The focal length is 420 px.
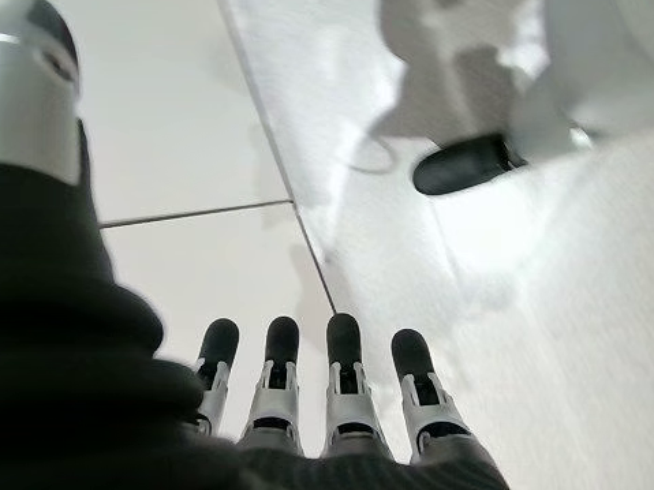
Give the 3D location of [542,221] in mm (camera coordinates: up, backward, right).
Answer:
(28, -561, 264)

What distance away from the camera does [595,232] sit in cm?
55.7

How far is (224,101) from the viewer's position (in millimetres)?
401

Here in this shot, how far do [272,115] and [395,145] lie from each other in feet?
0.552

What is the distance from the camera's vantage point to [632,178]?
1.783ft

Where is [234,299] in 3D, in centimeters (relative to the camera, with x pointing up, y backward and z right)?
(-3.7, -28.6, -6.4)

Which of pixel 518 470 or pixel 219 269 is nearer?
pixel 219 269

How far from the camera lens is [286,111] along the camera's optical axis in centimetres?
57.2

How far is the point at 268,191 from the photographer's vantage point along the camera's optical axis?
1.438ft

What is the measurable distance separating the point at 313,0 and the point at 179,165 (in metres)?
0.376

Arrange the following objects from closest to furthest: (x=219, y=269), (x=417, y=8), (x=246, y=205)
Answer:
(x=219, y=269) → (x=246, y=205) → (x=417, y=8)

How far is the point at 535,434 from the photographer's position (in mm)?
558

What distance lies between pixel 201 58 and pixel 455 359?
45.9 centimetres

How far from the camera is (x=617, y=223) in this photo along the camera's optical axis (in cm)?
55.3

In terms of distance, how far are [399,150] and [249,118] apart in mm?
206

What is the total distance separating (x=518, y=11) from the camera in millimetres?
527

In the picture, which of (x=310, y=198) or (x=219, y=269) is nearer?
(x=219, y=269)

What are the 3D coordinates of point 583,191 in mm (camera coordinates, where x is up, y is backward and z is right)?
(64, -552, 306)

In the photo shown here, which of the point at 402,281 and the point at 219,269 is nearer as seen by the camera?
the point at 219,269

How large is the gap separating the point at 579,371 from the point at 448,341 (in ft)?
0.532

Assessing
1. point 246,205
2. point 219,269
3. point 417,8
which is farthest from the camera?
point 417,8

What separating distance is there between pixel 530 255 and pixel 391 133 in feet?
0.768

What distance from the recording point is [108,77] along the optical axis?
22.9 centimetres
